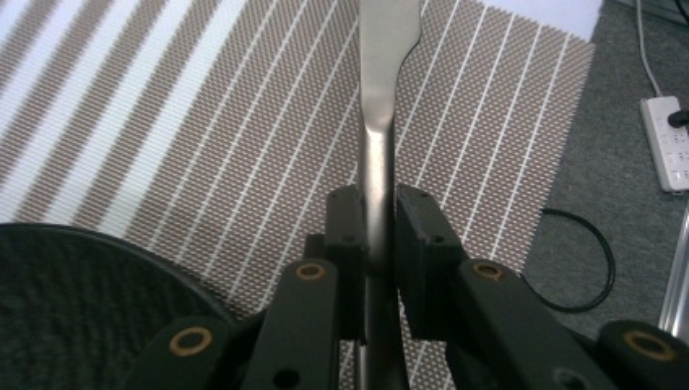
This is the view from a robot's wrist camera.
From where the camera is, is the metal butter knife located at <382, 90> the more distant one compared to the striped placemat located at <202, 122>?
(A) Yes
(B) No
(B)
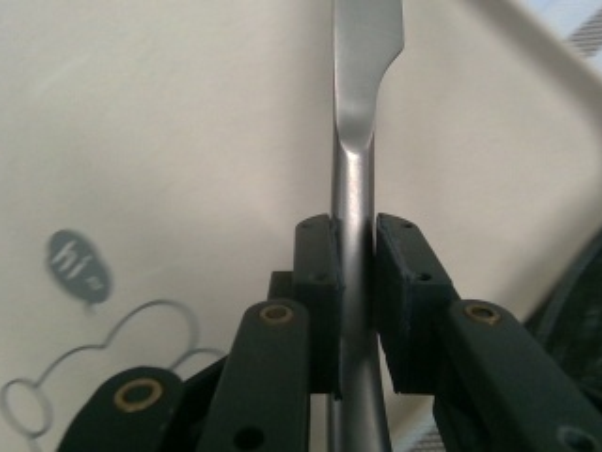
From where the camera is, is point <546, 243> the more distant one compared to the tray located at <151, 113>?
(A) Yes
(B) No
(B)
